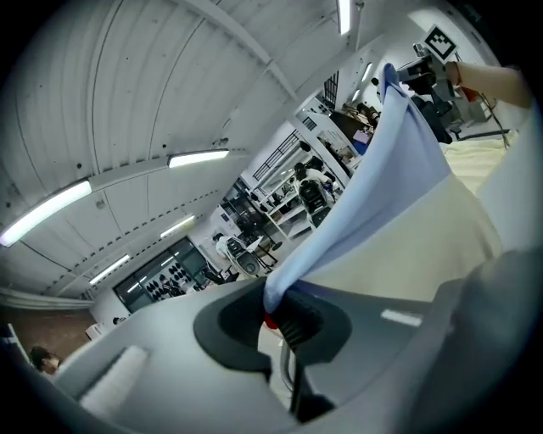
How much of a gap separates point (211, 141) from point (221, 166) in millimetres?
1135

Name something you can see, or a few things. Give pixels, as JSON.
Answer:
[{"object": "blue cloth", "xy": [372, 179]}]

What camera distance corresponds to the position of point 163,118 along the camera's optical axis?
1.070 metres

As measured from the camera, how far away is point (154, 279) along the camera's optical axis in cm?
333.8

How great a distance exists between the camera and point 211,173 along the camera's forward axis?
322.1 cm

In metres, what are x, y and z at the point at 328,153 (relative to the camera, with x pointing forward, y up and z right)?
(2.705, 1.470, 1.467)

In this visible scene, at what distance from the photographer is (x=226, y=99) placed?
59.30 inches

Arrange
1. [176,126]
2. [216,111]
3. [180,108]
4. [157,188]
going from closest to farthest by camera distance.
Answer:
[180,108] < [176,126] < [216,111] < [157,188]

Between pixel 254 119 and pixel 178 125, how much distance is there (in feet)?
5.579

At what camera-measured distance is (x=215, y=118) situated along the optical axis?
1708mm

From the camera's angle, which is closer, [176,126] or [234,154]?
[176,126]

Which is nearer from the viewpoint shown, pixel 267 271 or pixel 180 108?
pixel 180 108

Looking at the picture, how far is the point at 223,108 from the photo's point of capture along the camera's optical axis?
1.646m

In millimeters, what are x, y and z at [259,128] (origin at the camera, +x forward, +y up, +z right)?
(2910, 2209, -204)

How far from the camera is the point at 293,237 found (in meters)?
3.650

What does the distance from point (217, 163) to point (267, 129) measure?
1.592 m

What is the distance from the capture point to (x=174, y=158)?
1.386m

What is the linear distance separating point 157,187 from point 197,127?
1.365 m
